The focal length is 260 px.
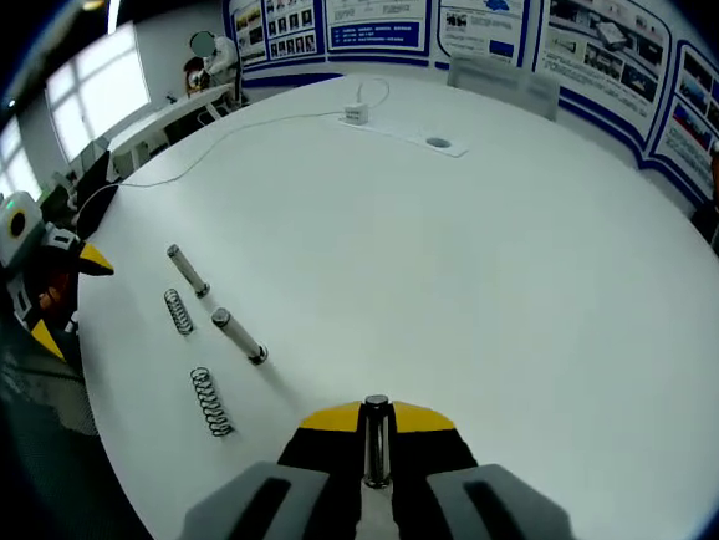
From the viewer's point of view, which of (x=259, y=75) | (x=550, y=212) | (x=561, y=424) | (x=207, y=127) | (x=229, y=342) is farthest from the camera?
(x=259, y=75)

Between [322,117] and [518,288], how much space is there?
20.00 inches

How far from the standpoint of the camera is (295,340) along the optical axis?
185 mm

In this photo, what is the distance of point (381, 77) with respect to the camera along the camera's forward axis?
2.772ft

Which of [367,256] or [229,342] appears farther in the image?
[367,256]

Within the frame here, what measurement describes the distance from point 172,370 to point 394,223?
251mm

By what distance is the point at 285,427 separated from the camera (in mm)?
144

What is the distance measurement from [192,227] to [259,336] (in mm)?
200

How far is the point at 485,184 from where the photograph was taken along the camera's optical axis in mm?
303

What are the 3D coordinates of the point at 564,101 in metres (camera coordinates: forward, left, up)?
(1.151, -1.431, 1.248)

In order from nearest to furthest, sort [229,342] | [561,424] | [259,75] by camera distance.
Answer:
1. [561,424]
2. [229,342]
3. [259,75]

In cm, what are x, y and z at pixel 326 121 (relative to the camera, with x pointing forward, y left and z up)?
(47.7, 7.2, 30.6)

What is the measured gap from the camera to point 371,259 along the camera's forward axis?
0.754ft

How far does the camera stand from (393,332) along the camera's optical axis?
7.25 inches

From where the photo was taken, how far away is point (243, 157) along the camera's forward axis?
1.312 feet

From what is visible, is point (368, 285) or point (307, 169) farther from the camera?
point (307, 169)

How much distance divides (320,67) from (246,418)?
323.5 centimetres

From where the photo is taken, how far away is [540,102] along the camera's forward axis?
2.111 ft

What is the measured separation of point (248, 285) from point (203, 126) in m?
2.381

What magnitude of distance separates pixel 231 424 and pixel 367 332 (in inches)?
4.77

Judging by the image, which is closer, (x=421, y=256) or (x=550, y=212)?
(x=421, y=256)

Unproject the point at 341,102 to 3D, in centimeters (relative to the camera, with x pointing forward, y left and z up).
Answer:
(57.4, 5.3, 42.8)

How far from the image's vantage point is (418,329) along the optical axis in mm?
184
